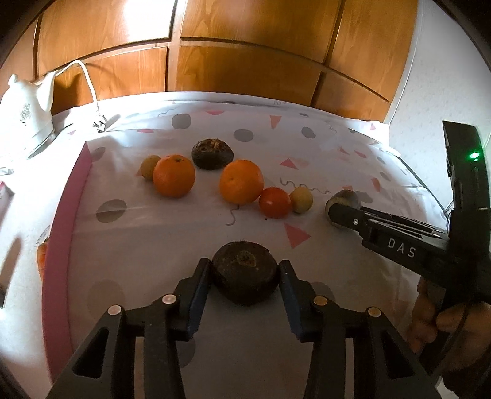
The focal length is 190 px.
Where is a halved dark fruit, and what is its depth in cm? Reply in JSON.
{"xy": [244, 269], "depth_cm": 11.2}
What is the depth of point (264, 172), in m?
0.22
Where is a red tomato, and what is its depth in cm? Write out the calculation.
Pixel: (275, 203)
Edge pixels: (259, 207), (290, 198)
Apparent size = √((290 − 259)² + (207 − 198)²) = 32 px
Real size ≈ 2.9 cm
Distance from the camera = focal length × real size / apparent size = 190 × 2.9 / 32 = 17.2 cm
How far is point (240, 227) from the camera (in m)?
0.16
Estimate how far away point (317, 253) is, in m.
0.15
